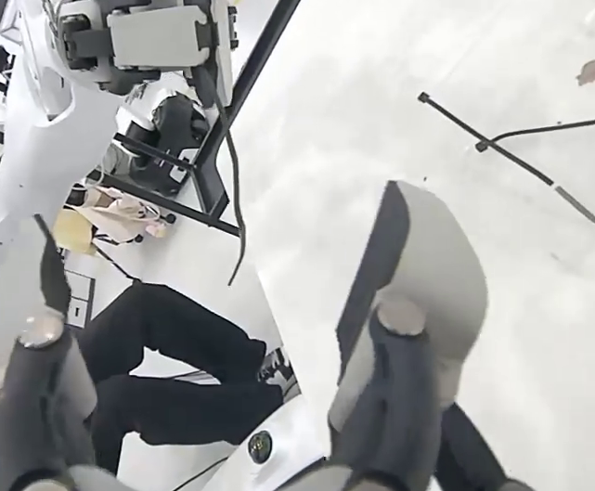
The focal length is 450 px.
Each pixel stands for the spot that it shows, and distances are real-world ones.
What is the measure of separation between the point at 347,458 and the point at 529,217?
0.192 metres

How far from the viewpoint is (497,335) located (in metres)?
0.228

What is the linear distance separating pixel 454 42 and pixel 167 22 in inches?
8.31

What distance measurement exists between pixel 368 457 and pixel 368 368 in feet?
0.043

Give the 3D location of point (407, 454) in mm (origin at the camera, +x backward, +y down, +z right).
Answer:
(-74, 30, 16)

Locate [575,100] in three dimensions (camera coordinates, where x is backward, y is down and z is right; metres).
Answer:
(-0.223, -0.069, 0.132)

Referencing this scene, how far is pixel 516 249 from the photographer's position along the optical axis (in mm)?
231

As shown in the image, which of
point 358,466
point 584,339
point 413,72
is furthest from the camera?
point 413,72

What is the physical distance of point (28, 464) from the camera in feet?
0.207

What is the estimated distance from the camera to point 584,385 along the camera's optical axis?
0.642ft

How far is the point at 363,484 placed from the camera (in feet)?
0.227

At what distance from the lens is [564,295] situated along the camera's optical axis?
0.209m

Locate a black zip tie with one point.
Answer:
[234,200]

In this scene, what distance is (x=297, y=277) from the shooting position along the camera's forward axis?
36.2cm

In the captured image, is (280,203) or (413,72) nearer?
(413,72)

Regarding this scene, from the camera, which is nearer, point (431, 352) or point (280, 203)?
point (431, 352)

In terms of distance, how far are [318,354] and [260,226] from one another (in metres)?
0.148

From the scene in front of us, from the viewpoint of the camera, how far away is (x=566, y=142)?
0.223m
